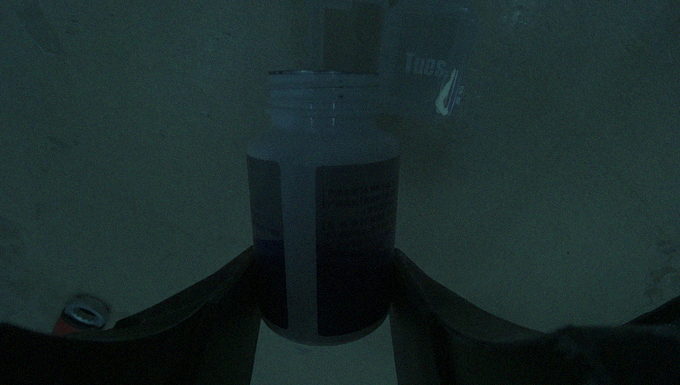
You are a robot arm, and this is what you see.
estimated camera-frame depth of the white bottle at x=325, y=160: 3.5 in
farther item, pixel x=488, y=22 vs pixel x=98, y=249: pixel x=98, y=249
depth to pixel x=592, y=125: 6.0 in
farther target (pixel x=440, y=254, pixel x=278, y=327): pixel x=440, y=254
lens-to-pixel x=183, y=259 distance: 9.5 in
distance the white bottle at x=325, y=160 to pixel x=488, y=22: 3.6 in
